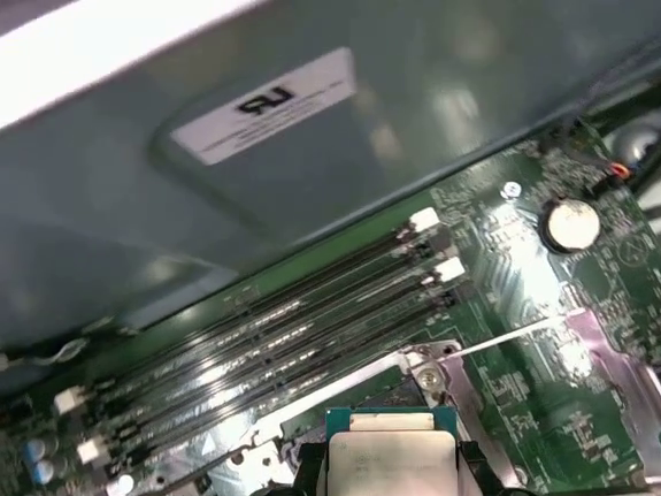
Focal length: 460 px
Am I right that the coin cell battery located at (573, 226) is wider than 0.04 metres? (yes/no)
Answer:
no
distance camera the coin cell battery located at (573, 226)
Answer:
about 17.8 centimetres
